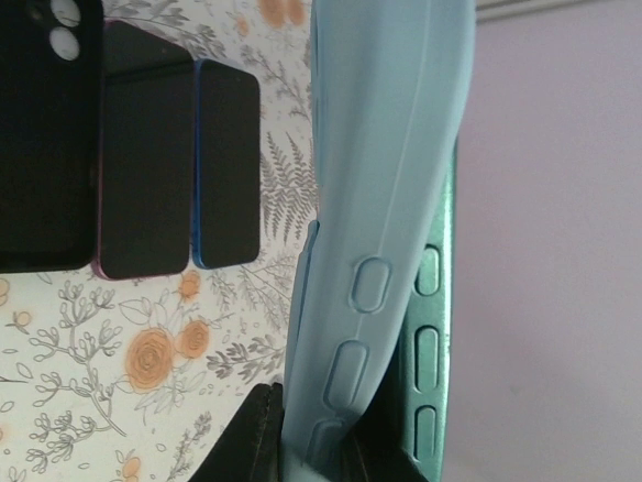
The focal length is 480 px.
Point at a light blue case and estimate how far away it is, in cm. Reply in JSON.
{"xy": [390, 18], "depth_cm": 4.6}
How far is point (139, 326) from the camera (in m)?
0.294
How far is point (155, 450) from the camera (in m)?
0.307
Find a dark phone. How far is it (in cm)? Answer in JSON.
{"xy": [145, 166], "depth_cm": 28.5}
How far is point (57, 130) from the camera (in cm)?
24.0
